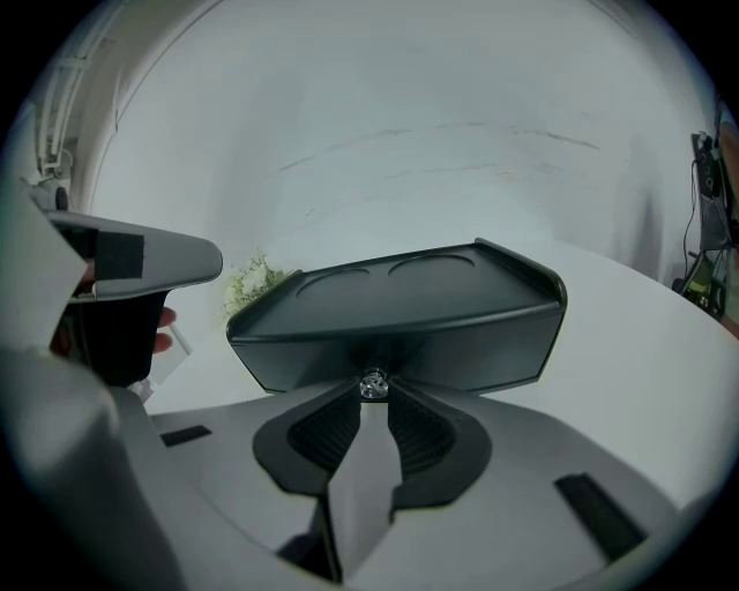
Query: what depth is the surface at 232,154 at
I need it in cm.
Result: Roughly 33.4 cm from the viewpoint.
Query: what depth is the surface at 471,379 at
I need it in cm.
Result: Roughly 11.1 cm from the viewpoint.
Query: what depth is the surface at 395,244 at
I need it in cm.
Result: Roughly 42.8 cm from the viewpoint.
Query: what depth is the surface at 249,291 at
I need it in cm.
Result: Roughly 32.7 cm from the viewpoint.
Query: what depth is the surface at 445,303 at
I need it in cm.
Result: Roughly 10.8 cm from the viewpoint.
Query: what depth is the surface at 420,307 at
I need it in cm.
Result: Roughly 11.3 cm from the viewpoint.
